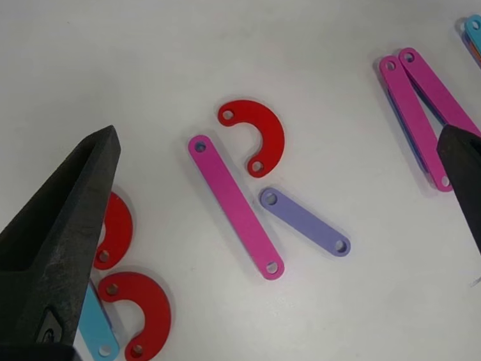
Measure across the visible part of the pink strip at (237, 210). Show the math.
Actual size: about 13.2 cm
Endpoints: (194, 137), (277, 277)
Size in the image = sqrt((277 - 194)^2 + (277 - 137)^2) = 163 px
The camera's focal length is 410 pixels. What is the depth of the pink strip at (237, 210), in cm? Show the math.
Depth = focal length * actual size / size in the image = 410 * 13.2 / 163 = 33.2 cm
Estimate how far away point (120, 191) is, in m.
0.336
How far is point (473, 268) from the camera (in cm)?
36.2
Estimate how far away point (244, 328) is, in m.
0.333
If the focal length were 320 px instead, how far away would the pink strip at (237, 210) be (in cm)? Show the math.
Depth = focal length * actual size / size in the image = 320 * 13.2 / 163 = 25.9 cm
